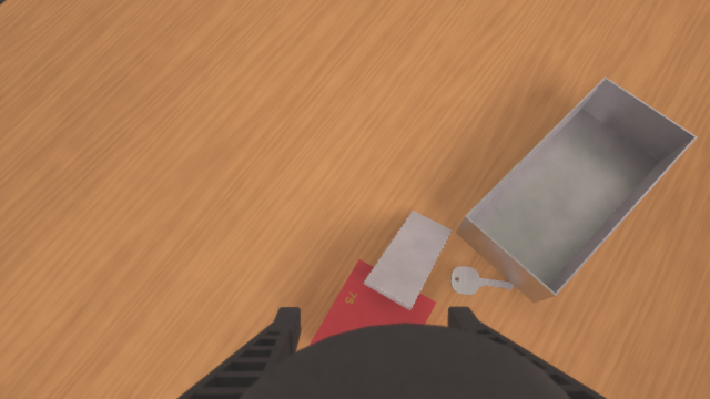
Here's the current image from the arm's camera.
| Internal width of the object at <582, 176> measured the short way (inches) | 3.7 inches |
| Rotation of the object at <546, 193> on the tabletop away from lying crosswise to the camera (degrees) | 43° |
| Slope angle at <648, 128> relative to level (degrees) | 90° |
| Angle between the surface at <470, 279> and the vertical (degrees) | 90° |
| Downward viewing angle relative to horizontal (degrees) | 69° |
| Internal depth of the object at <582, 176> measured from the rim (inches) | 2.1 inches |
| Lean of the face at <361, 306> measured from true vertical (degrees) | 90° |
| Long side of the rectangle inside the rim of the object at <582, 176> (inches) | 8.0 inches |
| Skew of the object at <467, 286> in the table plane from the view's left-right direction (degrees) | 9° |
